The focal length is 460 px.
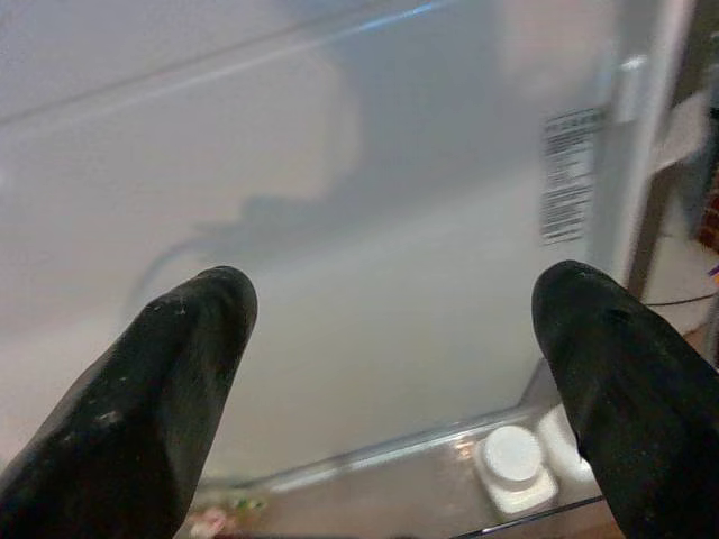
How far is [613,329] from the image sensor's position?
0.074 meters

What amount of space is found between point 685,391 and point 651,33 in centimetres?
19.6

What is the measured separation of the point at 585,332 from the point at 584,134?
0.608 feet

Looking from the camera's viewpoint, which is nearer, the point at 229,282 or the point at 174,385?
the point at 174,385

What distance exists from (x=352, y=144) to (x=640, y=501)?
0.192 meters

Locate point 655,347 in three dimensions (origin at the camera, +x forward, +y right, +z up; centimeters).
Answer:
(6.8, 4.4, -1.2)

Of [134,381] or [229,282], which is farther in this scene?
[229,282]

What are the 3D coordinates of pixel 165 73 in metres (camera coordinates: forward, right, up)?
(0.192, -0.083, 0.081)

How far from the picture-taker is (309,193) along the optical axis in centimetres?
24.0

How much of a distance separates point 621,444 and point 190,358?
0.068 metres

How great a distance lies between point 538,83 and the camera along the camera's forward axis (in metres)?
0.213

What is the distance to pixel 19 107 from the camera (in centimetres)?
19.1

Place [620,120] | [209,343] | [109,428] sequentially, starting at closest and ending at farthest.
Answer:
[109,428] → [209,343] → [620,120]

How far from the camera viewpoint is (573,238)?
280 millimetres

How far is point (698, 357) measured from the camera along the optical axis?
65 millimetres

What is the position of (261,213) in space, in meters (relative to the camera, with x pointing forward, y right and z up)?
(0.244, -0.054, 0.028)

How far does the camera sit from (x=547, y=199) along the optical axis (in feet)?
0.846

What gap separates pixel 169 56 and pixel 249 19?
0.037 meters

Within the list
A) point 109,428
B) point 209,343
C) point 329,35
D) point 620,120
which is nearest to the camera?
point 109,428

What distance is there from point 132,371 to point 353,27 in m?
0.173

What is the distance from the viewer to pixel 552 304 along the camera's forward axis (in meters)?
0.094

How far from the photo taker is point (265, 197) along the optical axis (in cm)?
23.8

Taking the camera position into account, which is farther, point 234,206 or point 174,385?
point 234,206
